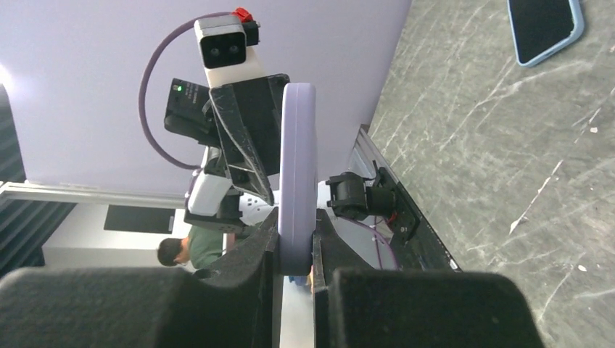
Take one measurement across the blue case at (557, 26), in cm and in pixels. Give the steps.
Real span ≈ 8.2 cm
Edge pixels: (512, 34), (584, 22)
Span in pixels = √((584 − 512)² + (34 − 22)²) = 73 px
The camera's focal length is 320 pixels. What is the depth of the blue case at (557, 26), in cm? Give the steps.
Depth = focal length × real span / span in pixels = 320 × 8.2 / 73 = 35.9 cm
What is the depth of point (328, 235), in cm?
10.4
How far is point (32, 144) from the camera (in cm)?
78.1
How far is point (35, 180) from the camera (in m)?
0.83
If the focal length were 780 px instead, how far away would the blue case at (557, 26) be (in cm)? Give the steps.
Depth = focal length × real span / span in pixels = 780 × 8.2 / 73 = 87.6 cm
